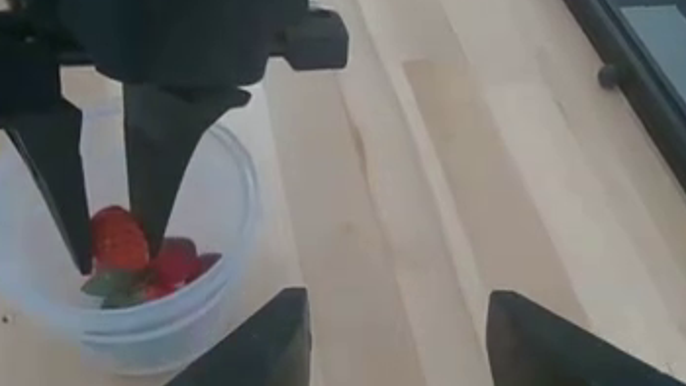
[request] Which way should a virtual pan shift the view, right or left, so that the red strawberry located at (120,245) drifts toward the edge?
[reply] right
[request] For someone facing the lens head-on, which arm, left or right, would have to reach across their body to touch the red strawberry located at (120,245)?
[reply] left
